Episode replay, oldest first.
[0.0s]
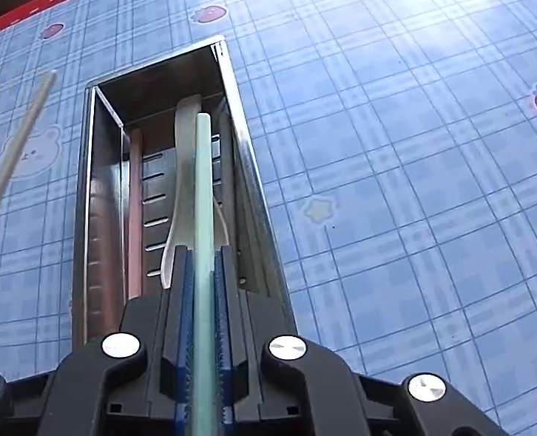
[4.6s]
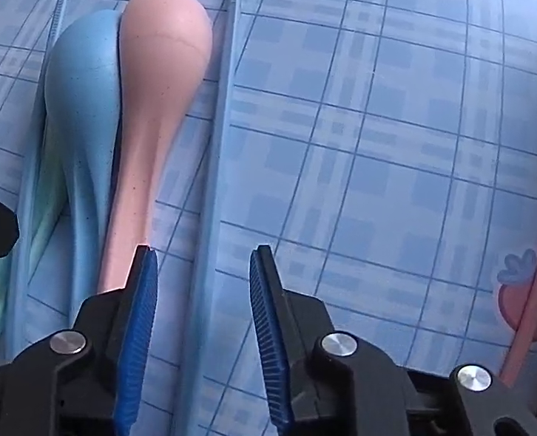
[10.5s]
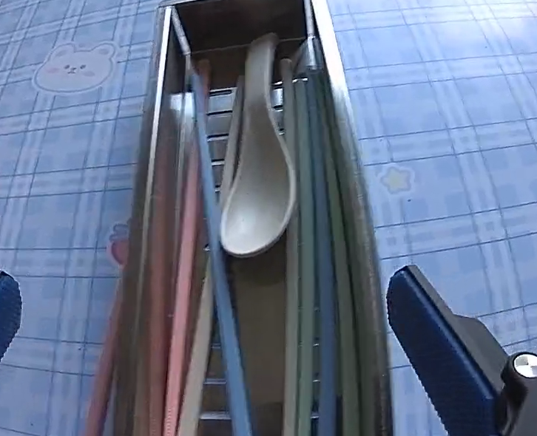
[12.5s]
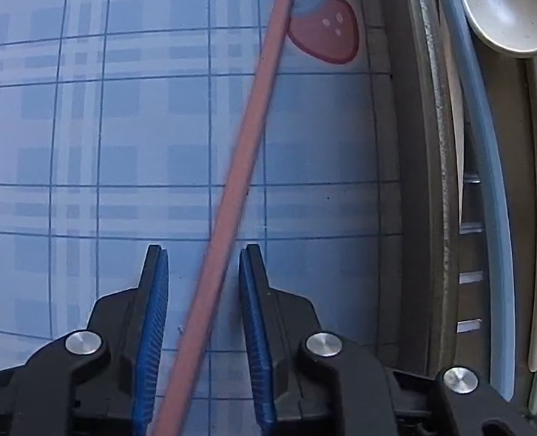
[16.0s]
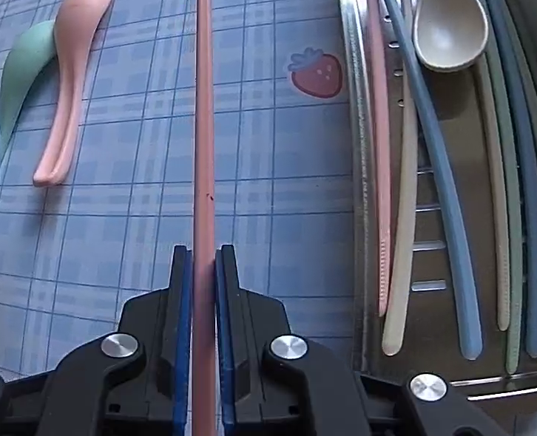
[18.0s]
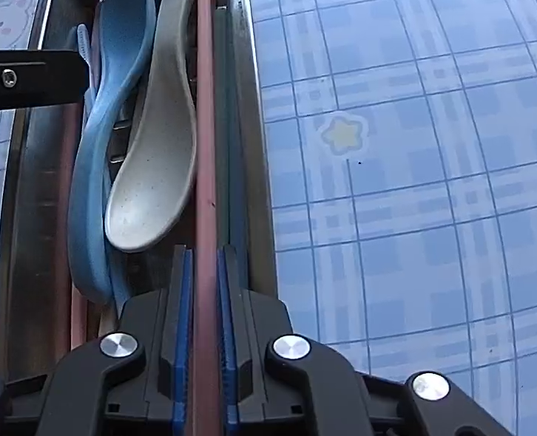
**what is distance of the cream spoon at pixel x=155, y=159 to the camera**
15.7 centimetres

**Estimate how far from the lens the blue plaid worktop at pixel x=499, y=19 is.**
16.3 centimetres

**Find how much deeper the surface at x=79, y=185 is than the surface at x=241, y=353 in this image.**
6.8 centimetres

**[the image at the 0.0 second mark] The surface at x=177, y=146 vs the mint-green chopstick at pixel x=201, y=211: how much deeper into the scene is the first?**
11.8 centimetres

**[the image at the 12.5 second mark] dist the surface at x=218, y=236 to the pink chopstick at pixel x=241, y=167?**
2.1 centimetres

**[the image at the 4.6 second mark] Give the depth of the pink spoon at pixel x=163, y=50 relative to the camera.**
14.6 centimetres

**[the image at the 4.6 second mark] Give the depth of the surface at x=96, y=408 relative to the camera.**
6.7 centimetres

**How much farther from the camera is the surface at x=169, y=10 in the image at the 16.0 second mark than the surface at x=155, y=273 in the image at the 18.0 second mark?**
7.5 centimetres

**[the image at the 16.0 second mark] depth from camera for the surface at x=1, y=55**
25.7 centimetres

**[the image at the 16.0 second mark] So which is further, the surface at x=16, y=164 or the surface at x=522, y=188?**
the surface at x=16, y=164

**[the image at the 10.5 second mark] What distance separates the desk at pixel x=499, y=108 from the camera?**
23.2 centimetres

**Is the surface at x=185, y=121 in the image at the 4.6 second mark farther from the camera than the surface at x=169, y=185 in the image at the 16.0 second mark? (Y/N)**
N

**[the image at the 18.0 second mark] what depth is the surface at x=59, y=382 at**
6.8 centimetres

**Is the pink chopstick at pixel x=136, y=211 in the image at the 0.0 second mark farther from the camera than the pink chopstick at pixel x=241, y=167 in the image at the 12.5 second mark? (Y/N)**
Y

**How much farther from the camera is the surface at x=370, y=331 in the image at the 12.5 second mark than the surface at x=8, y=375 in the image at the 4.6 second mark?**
7.1 centimetres

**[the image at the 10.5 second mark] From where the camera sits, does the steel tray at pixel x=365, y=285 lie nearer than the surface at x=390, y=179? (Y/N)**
Y

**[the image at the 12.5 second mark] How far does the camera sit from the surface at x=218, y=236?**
13.2 centimetres

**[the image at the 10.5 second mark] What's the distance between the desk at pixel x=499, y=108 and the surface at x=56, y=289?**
26.0 centimetres

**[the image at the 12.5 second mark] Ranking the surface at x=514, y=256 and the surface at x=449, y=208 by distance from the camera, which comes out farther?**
the surface at x=514, y=256

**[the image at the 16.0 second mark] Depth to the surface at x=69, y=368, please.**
7.4 centimetres

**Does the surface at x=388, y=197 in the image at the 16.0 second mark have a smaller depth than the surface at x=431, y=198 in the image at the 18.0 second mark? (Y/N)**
N

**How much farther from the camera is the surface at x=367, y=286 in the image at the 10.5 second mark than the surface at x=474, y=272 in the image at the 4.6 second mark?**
2.3 centimetres

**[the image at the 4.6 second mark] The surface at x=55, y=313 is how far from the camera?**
14.9 centimetres

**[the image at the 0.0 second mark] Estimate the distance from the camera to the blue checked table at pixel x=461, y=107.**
25.0 centimetres

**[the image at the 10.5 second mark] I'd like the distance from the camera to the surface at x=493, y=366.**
7.7 centimetres

